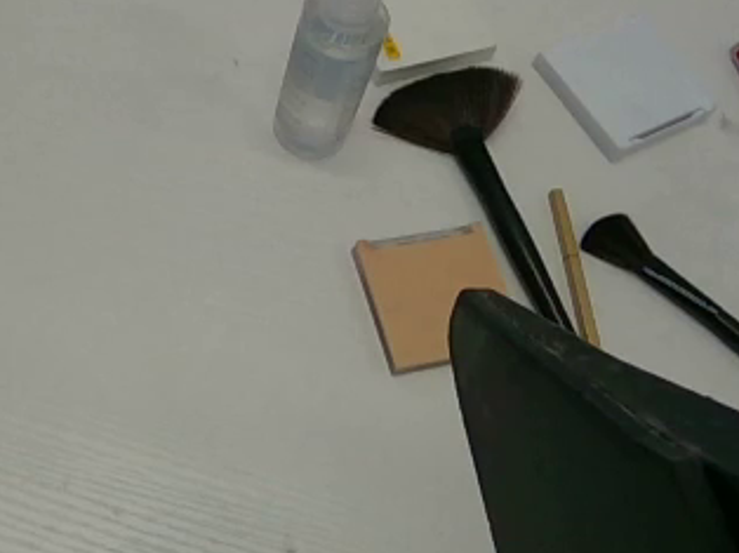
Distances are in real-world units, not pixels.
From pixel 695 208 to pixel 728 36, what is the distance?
0.137m

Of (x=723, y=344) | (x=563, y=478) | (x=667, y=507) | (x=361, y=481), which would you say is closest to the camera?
(x=667, y=507)

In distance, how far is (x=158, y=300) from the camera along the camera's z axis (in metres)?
0.426

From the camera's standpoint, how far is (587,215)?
507 millimetres

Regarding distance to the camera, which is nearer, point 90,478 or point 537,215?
point 90,478

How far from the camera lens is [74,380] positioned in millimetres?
400

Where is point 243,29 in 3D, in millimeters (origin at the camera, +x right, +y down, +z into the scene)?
(-71, -140, 509)

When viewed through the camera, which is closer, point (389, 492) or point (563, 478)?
point (563, 478)

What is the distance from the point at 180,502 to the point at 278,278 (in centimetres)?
11.6

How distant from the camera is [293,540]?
0.396 meters

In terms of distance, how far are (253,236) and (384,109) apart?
108 millimetres

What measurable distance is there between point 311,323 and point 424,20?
0.651 ft

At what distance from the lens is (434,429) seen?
433 millimetres

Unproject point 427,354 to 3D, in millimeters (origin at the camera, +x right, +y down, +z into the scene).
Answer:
(25, 35, 440)

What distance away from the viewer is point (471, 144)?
1.631 feet

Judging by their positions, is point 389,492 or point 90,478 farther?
point 389,492

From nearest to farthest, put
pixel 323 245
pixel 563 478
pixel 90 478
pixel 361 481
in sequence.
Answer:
pixel 563 478
pixel 90 478
pixel 361 481
pixel 323 245

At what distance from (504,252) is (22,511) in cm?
26.2

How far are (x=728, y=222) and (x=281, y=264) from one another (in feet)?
0.806

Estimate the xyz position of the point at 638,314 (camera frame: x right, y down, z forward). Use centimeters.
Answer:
(13.1, 1.7, 48.7)

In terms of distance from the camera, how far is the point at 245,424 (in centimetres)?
41.1

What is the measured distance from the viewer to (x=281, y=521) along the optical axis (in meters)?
0.398

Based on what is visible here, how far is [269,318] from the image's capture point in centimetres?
43.7
